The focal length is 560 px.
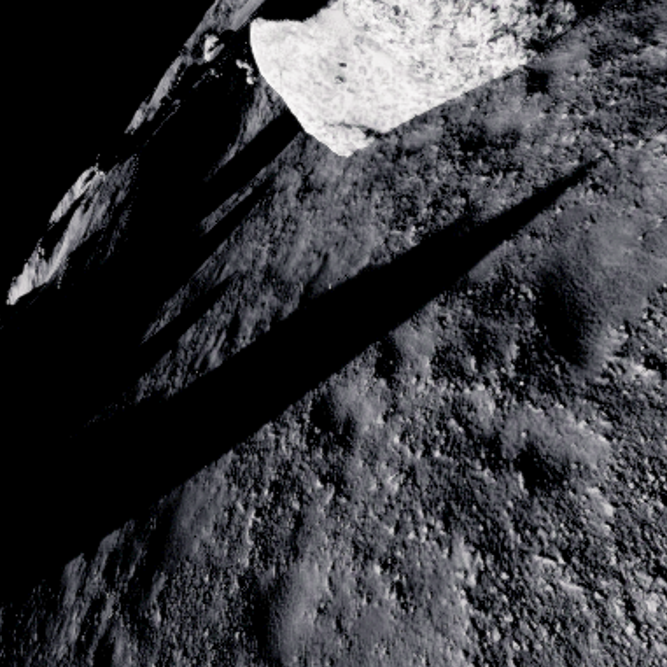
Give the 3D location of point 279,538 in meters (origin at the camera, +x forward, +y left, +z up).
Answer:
(5.92, 0.59, -2.19)

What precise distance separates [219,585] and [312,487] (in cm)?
157

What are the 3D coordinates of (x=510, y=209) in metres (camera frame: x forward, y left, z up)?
(6.25, -1.91, 1.35)

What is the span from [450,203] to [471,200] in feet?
1.12

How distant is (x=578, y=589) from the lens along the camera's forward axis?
367cm

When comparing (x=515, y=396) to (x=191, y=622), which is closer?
(x=515, y=396)

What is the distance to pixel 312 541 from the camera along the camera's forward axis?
5545mm

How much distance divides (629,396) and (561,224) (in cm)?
209

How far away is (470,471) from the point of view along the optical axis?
15.5 ft

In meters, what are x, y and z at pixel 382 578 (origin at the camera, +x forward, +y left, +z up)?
(4.74, -0.40, -2.07)

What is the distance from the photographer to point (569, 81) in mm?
6802

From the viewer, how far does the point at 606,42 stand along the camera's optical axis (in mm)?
6716

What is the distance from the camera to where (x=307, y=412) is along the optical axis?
22.4ft

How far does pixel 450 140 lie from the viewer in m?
8.05

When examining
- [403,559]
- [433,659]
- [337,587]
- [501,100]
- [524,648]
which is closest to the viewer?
[524,648]

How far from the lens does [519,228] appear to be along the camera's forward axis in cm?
598

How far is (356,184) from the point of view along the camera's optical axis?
9.49 meters

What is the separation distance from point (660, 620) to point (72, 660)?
7293 millimetres

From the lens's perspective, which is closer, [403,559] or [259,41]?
[403,559]

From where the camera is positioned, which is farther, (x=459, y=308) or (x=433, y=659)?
(x=459, y=308)

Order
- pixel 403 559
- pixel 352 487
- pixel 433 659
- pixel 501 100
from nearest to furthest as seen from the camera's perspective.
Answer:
pixel 433 659 → pixel 403 559 → pixel 352 487 → pixel 501 100

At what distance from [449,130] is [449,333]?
12.6 ft

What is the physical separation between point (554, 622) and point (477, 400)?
1911 mm
